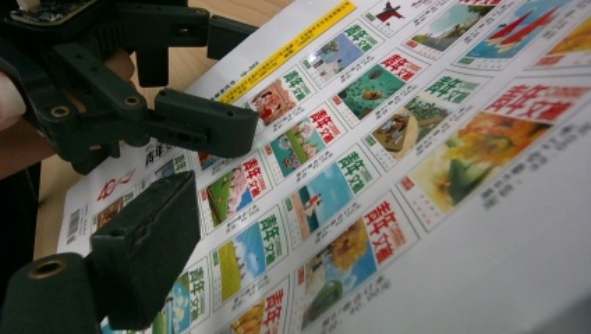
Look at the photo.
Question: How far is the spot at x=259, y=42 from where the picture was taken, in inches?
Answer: 6.8

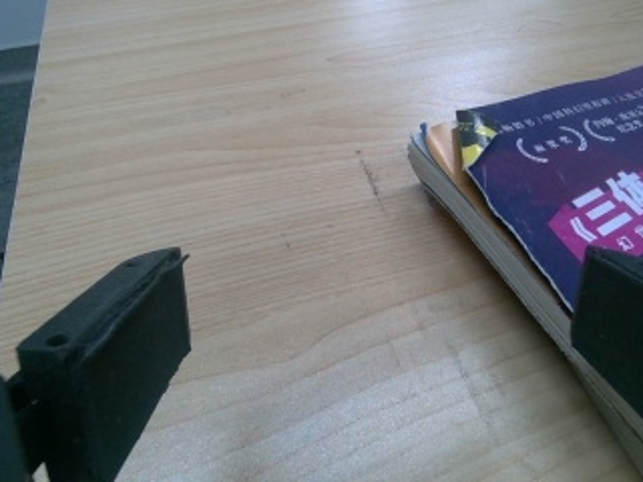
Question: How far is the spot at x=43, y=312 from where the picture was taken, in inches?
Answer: 6.1

